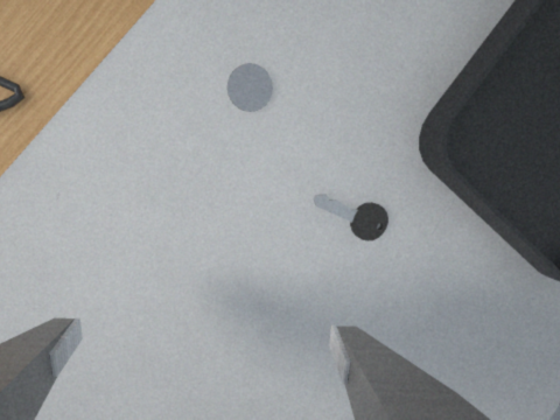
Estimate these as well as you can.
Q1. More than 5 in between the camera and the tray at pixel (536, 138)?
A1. Yes.

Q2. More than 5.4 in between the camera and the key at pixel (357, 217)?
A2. Yes.

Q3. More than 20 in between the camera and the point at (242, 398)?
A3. No.

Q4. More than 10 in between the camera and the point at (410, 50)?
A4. No.

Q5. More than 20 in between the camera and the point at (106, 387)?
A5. No.

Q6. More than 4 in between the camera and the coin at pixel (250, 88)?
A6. Yes.

